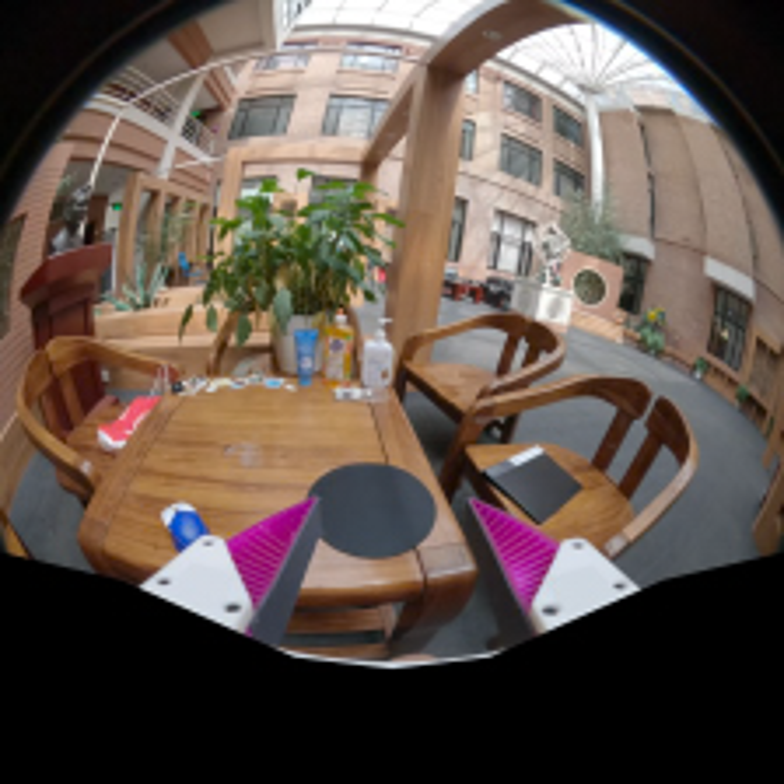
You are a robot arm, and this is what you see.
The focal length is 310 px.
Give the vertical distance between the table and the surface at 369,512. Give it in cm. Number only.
0.0
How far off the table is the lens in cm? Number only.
38.2
